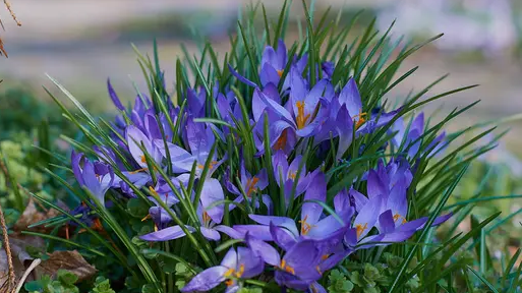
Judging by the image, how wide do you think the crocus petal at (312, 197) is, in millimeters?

11 millimeters

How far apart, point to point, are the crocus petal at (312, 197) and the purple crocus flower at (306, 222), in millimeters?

14 millimeters

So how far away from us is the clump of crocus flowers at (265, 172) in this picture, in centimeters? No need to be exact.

58 centimeters

